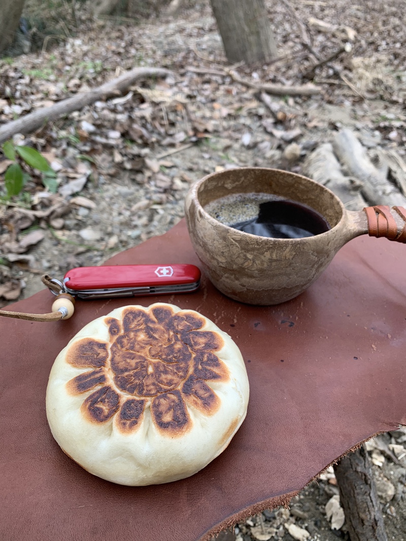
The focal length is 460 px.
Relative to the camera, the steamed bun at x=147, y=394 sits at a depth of 23 centimetres.
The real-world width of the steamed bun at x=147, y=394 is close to 10 centimetres.
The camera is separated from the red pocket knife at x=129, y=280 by 30 centimetres.
